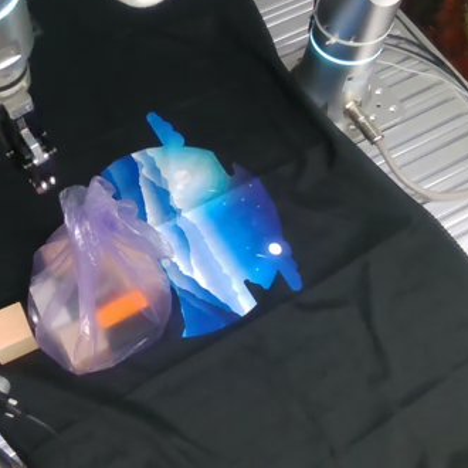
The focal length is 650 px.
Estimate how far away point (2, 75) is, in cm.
64.2
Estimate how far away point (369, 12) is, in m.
0.982
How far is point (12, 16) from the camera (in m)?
0.599
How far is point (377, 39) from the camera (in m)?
1.044
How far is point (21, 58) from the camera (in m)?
0.645
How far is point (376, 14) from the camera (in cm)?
98.8
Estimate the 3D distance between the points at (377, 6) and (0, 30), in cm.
60.6
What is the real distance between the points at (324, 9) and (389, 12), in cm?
10.0
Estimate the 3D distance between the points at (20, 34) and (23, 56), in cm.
2.6
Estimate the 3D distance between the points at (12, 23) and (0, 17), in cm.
1.5
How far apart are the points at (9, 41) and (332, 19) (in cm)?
59.0
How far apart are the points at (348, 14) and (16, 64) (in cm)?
57.1
